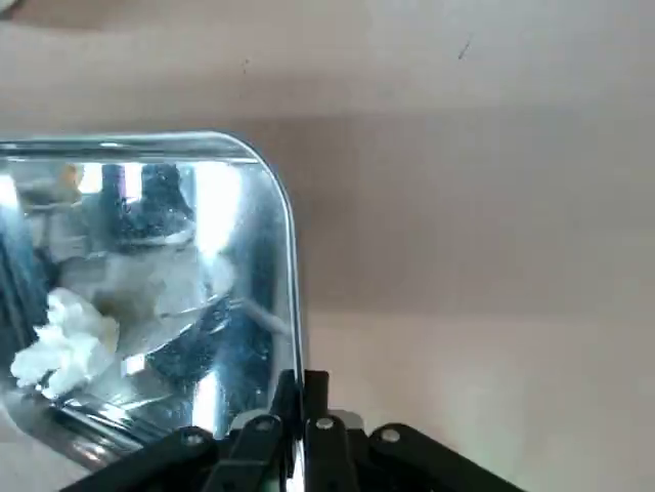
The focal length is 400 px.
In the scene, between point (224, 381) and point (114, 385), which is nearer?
point (224, 381)

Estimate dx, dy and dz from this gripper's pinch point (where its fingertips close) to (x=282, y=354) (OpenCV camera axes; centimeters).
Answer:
(-1.3, -0.4, 3.3)

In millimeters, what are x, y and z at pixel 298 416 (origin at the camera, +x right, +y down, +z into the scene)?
(-10, 53, 123)

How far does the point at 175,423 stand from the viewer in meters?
0.236

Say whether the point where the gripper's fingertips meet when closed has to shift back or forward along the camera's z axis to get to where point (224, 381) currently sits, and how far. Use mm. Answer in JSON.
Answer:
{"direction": "forward", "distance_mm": 60}

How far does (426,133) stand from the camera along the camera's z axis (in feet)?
1.222

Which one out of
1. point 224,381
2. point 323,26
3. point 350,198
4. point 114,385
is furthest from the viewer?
point 350,198

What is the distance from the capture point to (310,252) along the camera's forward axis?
441 mm

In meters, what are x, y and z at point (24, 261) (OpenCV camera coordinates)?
(-0.195, 0.009, 0.252)

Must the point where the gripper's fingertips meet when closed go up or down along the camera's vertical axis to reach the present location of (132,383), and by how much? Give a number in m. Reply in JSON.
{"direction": "down", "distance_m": 0.029}

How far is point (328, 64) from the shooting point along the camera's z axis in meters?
0.353

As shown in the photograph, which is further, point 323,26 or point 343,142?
point 343,142

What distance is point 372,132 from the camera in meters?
0.377

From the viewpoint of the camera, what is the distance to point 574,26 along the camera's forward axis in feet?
1.059

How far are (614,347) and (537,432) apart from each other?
166 millimetres

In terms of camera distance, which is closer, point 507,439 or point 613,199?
point 613,199

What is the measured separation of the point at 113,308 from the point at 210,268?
0.268ft

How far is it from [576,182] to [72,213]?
0.420 meters

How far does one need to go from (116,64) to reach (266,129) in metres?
0.151

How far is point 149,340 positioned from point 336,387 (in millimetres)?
359

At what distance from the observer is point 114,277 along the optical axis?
0.230m

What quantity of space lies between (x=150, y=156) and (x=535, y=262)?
0.392 meters

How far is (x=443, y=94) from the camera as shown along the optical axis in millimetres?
356

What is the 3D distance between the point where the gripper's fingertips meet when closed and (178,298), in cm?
9.9

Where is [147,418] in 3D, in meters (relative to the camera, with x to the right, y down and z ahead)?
(-0.111, 0.105, 0.242)

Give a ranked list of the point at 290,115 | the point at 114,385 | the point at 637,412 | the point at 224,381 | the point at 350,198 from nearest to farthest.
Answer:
1. the point at 224,381
2. the point at 114,385
3. the point at 290,115
4. the point at 350,198
5. the point at 637,412

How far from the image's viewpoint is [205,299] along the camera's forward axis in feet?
0.686
